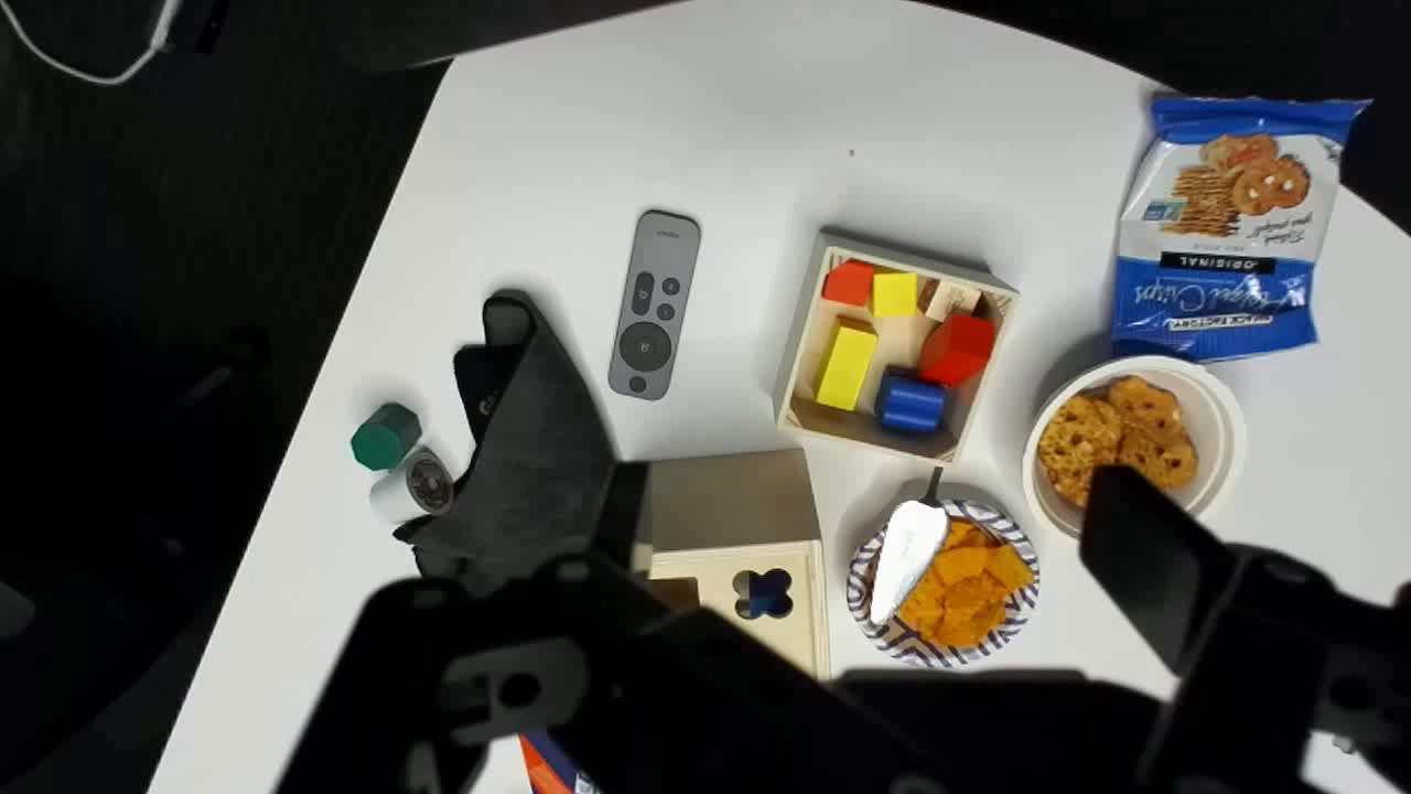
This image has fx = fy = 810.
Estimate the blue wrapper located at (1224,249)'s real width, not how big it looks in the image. 14.0 cm
